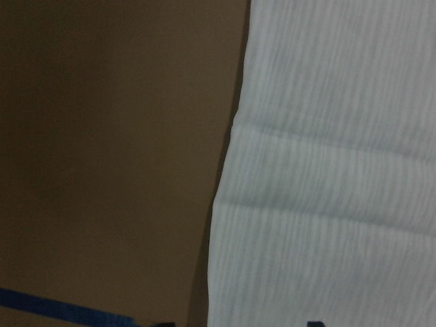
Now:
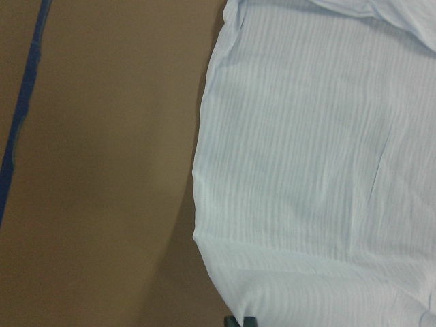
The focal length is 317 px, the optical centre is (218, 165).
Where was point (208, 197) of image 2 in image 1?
[269, 63]
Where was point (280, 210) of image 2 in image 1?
[377, 90]
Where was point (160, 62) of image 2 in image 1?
out of view
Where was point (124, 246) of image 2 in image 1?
[143, 126]
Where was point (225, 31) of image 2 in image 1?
out of view
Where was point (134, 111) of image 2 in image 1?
out of view
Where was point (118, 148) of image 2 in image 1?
out of view
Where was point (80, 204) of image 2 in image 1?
[83, 60]
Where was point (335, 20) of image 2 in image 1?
out of view
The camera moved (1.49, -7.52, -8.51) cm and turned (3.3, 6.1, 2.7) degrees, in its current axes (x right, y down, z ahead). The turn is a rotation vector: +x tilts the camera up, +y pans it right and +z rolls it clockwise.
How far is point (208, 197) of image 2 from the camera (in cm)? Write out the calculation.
In image 1: (269, 63)
Lens distortion: small
Without the rotation = (269, 63) rotated by (-3.3, -6.1, -2.7) degrees = (230, 82)
Shift in y = 82 - 197 = -115 px
Pixels from centre = 82 - 165 = -83 px
Depth = (focal length × move down - pixels from centre × move ahead) / shift = (317 × (-7.52) - (-83) × (-8.51)) / (-115) = (-2383.84 - 706.33) / (-115) = -3090.17 / (-115) = 26.9 cm
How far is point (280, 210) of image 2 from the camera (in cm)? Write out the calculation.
In image 1: (377, 90)
Lens distortion: small
Without the rotation = (377, 90) rotated by (-3.3, -6.1, -2.7) degrees = (332, 106)
Shift in y = 106 - 210 = -104 px
Pixels from centre = 106 - 165 = -59 px
Depth = (focal length × move down - pixels from centre × move ahead) / shift = (317 × (-7.52) - (-59) × (-8.51)) / (-104) = (-2383.84 - 502.09) / (-104) = -2885.93 / (-104) = 27.7 cm
